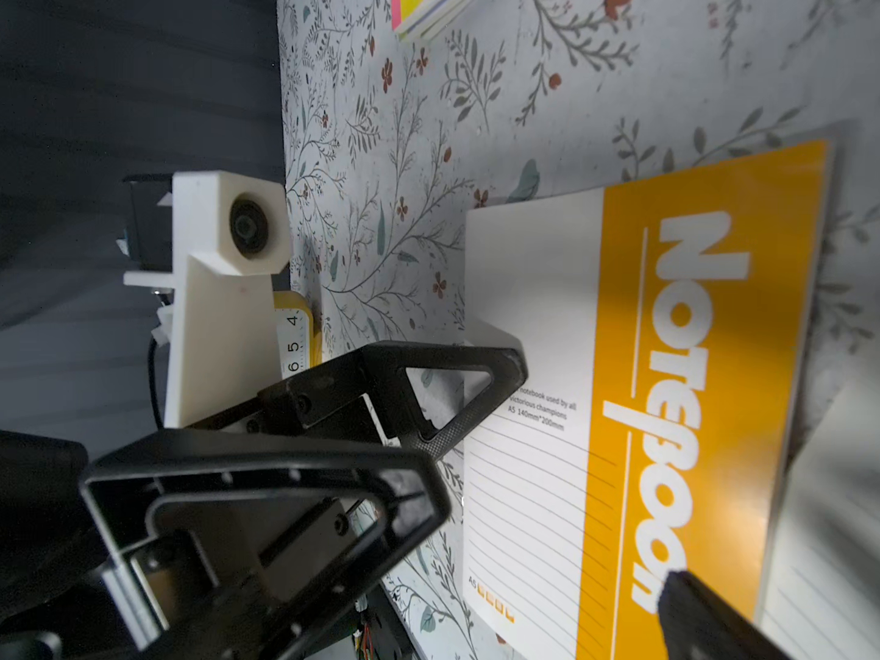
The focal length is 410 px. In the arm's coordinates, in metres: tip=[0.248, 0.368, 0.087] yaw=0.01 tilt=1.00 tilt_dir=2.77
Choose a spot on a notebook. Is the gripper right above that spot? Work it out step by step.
Notebook: pixel (645, 285)
Where the gripper would land: (656, 500)
Gap right in the image ≈ -0.008 m
Gap up in the image ≈ 0.067 m
Image right, in the arm's axes = (cos(yaw), sin(yaw)) = (cos(0.01), sin(0.01)) = (1.000, 0.010)
Image up, in the arm's axes = (-sin(yaw), cos(yaw)) = (-0.010, 1.000)
Move = gap right × image right + gap up × image up = -0.008 × (1.000, 0.010) + 0.067 × (-0.010, 1.000) = (-0.009, 0.067) m
New position = tip + move = (0.248, 0.368) + (-0.009, 0.067) = (0.239, 0.435) m
Distance to move = √((-0.009)² + 0.067²) = 0.068 m
Lined up (within 0.02 m)? 0.068 ≥ 0.02, so no
